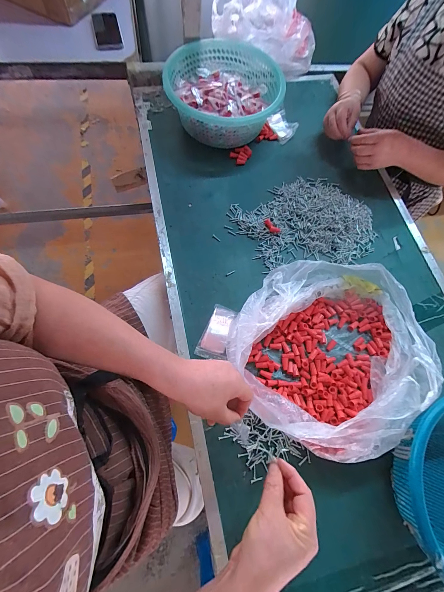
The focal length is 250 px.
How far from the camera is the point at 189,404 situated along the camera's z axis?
1.002 feet

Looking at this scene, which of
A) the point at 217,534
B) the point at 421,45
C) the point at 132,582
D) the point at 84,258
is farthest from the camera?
the point at 84,258

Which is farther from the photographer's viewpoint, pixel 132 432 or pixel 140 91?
pixel 140 91

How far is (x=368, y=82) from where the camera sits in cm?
74.0

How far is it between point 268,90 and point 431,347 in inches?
26.59

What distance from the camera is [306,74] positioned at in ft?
2.548

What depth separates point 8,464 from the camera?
164mm

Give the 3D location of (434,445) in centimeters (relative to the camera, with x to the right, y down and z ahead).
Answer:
(37.5, 26.3, 44.9)

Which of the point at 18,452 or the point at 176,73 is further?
the point at 176,73

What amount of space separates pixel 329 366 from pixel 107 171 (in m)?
1.562

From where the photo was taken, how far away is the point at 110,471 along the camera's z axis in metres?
0.293

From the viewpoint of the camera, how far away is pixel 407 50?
0.621m

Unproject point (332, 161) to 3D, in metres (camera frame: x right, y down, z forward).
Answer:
(0.287, -0.350, 0.659)

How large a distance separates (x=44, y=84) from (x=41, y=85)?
32mm

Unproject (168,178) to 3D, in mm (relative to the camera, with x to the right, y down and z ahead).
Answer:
(-127, -278, 602)

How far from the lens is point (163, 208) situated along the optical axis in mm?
572

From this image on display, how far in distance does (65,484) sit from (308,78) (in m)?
1.074

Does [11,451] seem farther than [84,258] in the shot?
No

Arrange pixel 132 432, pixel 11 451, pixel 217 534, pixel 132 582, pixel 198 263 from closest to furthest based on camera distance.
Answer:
pixel 11 451 → pixel 132 432 → pixel 217 534 → pixel 198 263 → pixel 132 582

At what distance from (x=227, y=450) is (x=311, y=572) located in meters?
0.203

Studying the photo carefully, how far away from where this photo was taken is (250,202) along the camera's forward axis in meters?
0.585

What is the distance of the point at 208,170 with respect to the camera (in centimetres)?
61.9

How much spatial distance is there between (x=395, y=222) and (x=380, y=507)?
0.586 metres
